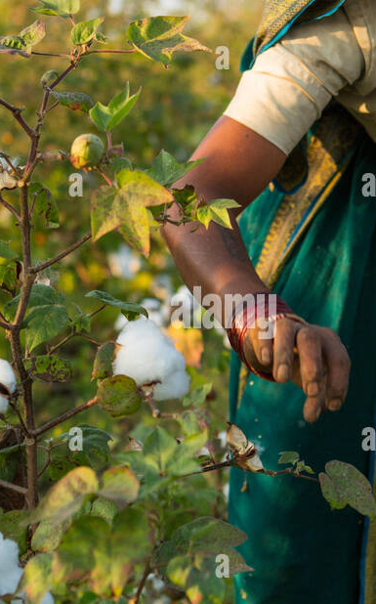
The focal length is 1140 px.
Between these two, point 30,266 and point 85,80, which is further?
point 85,80

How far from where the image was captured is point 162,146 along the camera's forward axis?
14.6 feet

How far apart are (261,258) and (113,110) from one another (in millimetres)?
795

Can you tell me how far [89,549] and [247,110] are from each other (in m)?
0.77

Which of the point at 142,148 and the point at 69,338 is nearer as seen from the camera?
the point at 69,338

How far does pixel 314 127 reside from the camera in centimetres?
190

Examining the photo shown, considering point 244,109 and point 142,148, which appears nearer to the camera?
point 244,109

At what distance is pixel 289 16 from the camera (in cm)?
165

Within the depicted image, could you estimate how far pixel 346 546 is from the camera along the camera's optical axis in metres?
1.93

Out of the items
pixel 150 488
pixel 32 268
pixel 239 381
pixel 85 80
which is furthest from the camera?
pixel 85 80

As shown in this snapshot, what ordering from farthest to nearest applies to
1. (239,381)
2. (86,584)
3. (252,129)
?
(86,584)
(239,381)
(252,129)

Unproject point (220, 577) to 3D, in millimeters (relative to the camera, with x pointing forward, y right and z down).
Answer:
(1245, 36, 304)

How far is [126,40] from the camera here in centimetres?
129

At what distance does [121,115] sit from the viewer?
3.91ft

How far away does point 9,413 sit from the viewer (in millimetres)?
1421

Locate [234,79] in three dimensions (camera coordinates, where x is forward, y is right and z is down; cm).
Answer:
(678, 28, -131)

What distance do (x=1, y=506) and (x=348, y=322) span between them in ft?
2.40

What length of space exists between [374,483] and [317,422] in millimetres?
164

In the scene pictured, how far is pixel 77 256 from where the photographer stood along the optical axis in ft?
14.5

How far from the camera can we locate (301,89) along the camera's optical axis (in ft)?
5.43

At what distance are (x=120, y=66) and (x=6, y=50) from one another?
3.43 m

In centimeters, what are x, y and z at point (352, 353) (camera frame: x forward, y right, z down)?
(192, 28, 9)

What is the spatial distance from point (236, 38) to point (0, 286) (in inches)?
231
